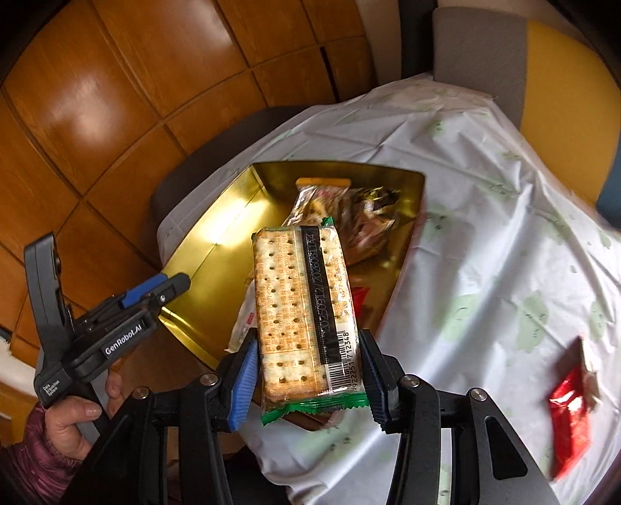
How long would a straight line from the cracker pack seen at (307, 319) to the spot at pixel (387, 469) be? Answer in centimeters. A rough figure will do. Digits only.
16

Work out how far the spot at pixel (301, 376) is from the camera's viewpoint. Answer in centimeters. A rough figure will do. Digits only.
10

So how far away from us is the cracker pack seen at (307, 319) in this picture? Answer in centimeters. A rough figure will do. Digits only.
11

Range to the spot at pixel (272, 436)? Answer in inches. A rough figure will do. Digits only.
7

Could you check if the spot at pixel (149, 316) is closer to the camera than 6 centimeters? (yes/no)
No

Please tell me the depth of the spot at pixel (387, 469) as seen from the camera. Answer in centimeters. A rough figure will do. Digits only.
14

